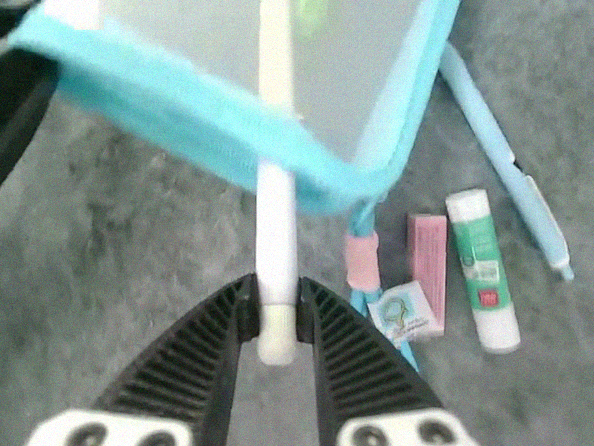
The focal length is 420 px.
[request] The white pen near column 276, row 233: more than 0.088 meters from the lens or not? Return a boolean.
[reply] True
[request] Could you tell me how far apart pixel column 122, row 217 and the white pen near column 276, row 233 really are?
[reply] Approx. 0.114 meters.
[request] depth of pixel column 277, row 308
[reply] Approx. 0.128 meters.
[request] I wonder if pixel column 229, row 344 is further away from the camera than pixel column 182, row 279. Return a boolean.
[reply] False
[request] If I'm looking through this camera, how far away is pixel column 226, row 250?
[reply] Approx. 0.216 meters.
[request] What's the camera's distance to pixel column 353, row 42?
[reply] Approx. 0.201 meters.
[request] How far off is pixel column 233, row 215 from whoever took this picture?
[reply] Approx. 0.215 meters.
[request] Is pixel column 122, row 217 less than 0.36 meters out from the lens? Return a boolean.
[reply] True
